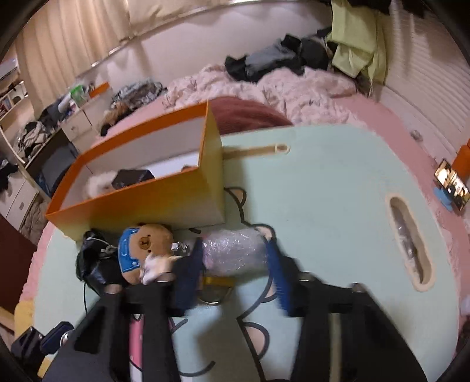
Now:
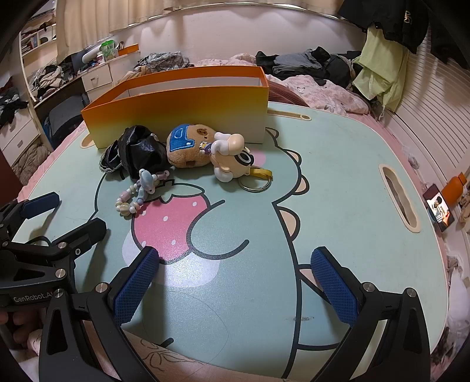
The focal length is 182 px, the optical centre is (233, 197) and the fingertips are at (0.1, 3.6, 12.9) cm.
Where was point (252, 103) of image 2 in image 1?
[192, 191]
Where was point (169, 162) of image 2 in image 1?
[127, 280]
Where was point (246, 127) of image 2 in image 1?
[195, 216]
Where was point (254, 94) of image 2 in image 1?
[191, 181]
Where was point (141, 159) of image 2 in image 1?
[100, 288]
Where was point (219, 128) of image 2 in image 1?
[169, 222]
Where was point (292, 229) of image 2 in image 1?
[260, 347]
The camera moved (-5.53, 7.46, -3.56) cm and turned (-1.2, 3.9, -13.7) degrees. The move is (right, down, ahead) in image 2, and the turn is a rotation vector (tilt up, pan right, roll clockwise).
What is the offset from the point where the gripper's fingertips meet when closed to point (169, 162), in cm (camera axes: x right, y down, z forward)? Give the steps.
Match in image 1: (127, 280)
Lens distortion: too large to triangulate
Estimated depth ≈ 15.1 cm
Right of the camera ≈ -5.6 cm
Down from the camera ≈ -3.0 cm
Offset = (right, down, depth) - fingertips = (-5.6, -3.0, 15.1) - (0.1, 3.6, 12.9) = (-5.7, -6.6, 2.2) cm
If I closed now, would that point be between the fingertips? no
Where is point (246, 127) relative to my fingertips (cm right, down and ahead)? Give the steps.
Match in image 1: (195, 216)
Lens distortion: small
Without the rotation = (195, 216) rotated by (1.2, -3.9, 13.7) degrees = (179, 201)
Disparity in y = 201 - 127 = 74 px
Pixels from centre = 201 - 197 = 4 px
Depth = (focal length · move down - pixels from centre · move ahead) / disparity = (182 · 7.46 - 4 · (-3.56)) / 74 = (1357.72 - (-14.24)) / 74 = 1371.96 / 74 = 18.5 cm
Right of the camera ≈ 1.4 cm
Down from the camera ≈ -7.4 cm
Offset = (right, down, depth) - fingertips = (1.4, -7.4, 18.5) - (0.1, 3.6, 12.9) = (1.3, -11.0, 5.6) cm
If I closed now, would that point be between the fingertips? no
